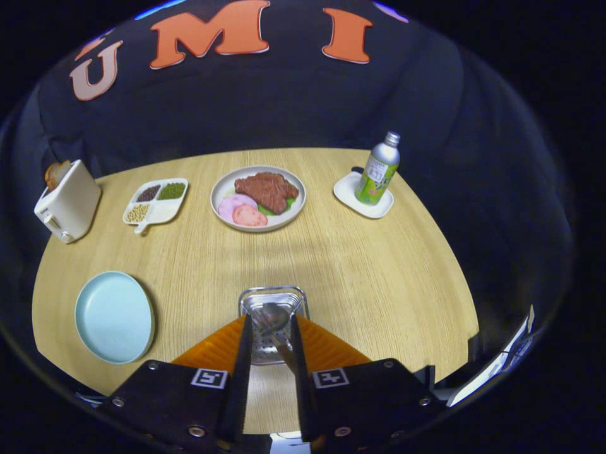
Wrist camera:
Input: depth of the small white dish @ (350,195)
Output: about 0.478 m
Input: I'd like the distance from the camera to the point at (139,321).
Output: about 0.230 m
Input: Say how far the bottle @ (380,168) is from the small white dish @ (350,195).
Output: about 0.118 m
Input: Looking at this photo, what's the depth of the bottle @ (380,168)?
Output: about 0.381 m
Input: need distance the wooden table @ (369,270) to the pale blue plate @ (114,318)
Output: about 0.486 m
